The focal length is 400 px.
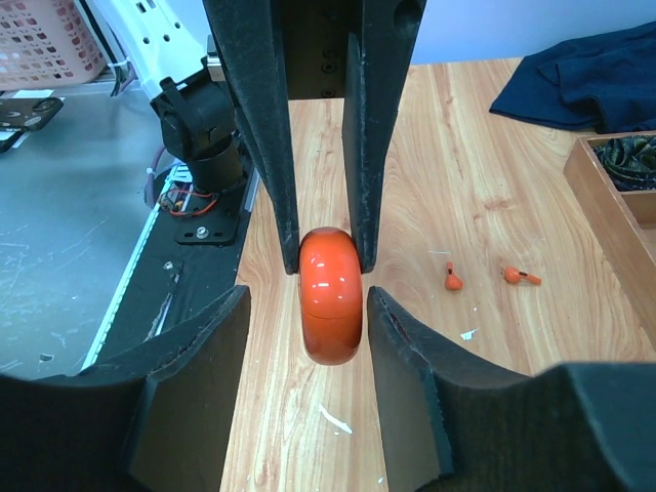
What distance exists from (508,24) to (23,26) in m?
0.77

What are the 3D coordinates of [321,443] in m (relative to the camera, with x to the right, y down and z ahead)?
(-0.003, 0.156, 0.310)

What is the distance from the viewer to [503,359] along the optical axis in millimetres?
336

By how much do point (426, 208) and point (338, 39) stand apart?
0.33m

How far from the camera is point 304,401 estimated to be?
0.33m

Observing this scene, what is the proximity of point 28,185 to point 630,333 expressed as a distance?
0.73m

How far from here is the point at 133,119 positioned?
25.02 inches

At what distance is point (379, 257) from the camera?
1.364 ft

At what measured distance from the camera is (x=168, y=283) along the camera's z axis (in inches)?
16.57

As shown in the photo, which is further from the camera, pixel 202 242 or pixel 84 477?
pixel 202 242

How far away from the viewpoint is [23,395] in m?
0.04

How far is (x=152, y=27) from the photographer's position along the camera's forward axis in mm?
358

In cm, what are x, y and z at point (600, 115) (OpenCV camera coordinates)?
(33.6, -15.7, 48.2)

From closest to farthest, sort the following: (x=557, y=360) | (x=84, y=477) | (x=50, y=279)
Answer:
(x=84, y=477)
(x=557, y=360)
(x=50, y=279)

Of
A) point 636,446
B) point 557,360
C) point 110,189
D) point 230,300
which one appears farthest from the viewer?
point 110,189

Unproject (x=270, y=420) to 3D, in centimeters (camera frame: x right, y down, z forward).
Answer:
(-4.5, 14.5, 32.5)

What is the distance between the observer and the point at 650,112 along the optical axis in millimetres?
447

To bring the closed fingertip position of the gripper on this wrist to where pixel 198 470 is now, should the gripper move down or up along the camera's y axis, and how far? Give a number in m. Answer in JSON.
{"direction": "down", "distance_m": 0.032}

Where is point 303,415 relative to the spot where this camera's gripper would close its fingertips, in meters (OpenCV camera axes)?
(-0.011, 0.121, 0.176)

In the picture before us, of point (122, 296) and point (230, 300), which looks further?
point (122, 296)

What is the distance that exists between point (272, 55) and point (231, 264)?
0.34 metres

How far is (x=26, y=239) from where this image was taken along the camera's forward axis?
487 mm

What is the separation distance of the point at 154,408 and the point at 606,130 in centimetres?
57.2

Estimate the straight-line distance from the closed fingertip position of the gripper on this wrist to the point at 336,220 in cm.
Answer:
30.9

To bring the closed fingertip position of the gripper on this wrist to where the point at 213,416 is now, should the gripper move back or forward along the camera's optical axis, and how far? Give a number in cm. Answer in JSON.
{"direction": "back", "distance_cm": 4.7}

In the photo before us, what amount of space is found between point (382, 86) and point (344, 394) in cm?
27.6
